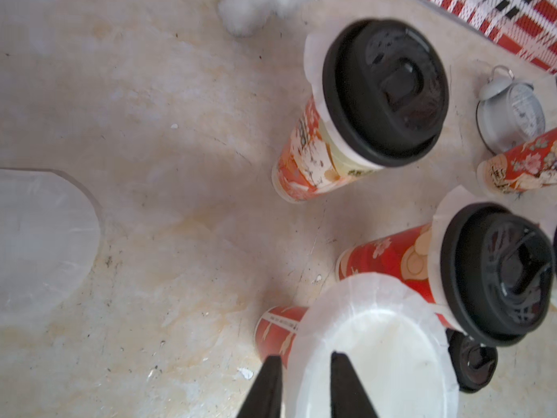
how far away is the spot at (x=341, y=247) from the camera in this shot
I need it in centimetres. Digits only.
33.1
Find how much deeper the spot at (x=220, y=166) is than the spot at (x=424, y=354) in this image. I need it in centimetres. Digits only.
16.7
how far is it the spot at (x=220, y=166) to the spot at (x=126, y=166)
I need it in centimetres. Digits only.
8.7
What's the camera's distance to the spot at (x=126, y=166) in centimetres? Digits only.
27.8
The spot at (x=237, y=331) is how far from the camera in centimetres? Digits only.
27.7
